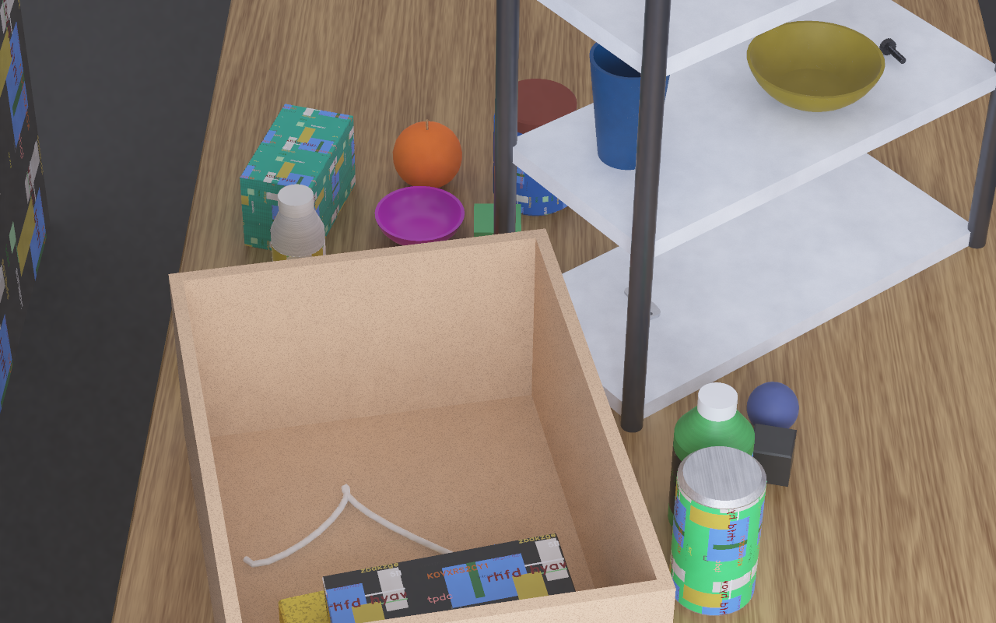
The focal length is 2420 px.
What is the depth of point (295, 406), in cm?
198.0
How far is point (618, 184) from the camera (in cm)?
194.5
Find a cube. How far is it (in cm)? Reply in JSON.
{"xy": [775, 452], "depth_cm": 192.9}
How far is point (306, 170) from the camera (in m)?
2.14
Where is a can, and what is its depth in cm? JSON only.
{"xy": [717, 529], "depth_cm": 177.6}
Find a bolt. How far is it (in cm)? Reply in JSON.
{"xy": [890, 48], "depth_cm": 208.2}
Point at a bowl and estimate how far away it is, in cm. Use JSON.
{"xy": [419, 215], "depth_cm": 221.0}
